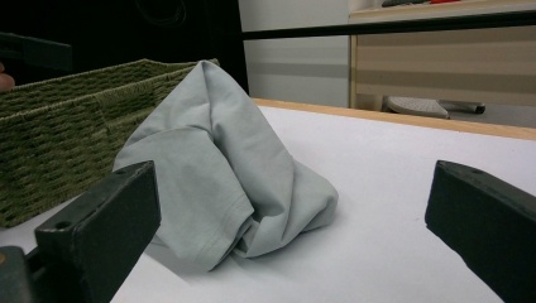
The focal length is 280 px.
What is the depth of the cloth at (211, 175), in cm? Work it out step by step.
Actual size ≈ 17.4 cm
Opposite edges: (153, 112), (278, 247)
Size in pixels = √((278 − 153)² + (247 − 112)²) = 184 px
Depth = focal length × actual size ÷ size in pixels = 280 × 17.4 ÷ 184 = 26.5 cm
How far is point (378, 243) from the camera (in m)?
0.237
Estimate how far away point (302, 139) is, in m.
0.439
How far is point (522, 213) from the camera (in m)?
0.064
